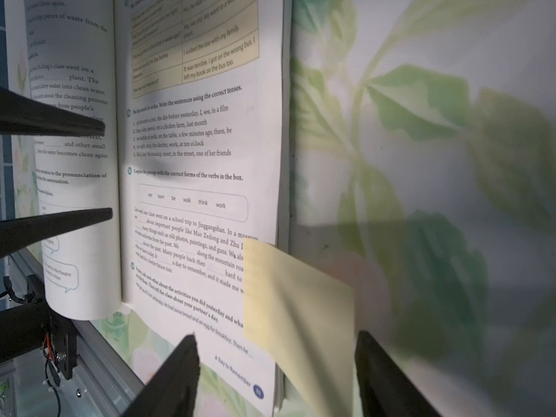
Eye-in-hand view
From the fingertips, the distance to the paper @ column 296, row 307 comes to 30 millimeters.
